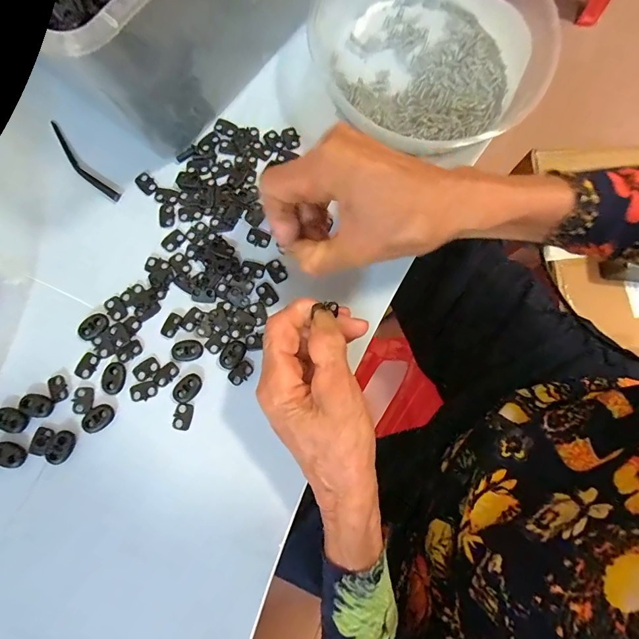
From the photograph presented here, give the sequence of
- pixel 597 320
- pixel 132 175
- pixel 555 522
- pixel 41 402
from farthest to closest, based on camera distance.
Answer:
pixel 597 320, pixel 132 175, pixel 41 402, pixel 555 522

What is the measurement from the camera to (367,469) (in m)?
0.23

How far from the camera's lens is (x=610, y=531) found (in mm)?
209

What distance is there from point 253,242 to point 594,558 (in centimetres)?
28.3

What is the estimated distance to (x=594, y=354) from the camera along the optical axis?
1.407ft

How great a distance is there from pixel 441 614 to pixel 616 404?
208 millimetres

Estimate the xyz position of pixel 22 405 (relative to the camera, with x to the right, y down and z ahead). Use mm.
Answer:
(-204, 59, 271)

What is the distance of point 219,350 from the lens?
29.0cm

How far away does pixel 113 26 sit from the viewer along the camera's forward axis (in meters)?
0.18

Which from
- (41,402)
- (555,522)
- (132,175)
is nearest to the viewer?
(555,522)

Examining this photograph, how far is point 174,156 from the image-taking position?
31.2 cm

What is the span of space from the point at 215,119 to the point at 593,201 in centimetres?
27.6

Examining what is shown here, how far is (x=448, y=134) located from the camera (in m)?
0.32

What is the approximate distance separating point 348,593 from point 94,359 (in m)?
0.23

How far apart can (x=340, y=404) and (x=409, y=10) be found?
34.5 cm

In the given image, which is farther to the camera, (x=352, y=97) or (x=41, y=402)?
(x=352, y=97)

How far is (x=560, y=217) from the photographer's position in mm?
232

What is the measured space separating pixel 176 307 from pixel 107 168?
4.97 inches

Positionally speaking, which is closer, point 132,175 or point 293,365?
point 293,365

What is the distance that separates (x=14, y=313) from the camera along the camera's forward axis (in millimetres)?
284

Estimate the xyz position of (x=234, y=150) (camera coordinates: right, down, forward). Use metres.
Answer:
(-0.068, -0.136, 0.317)

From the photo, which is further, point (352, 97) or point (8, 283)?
point (352, 97)

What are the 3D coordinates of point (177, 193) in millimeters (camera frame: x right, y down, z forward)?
(-111, -99, 310)
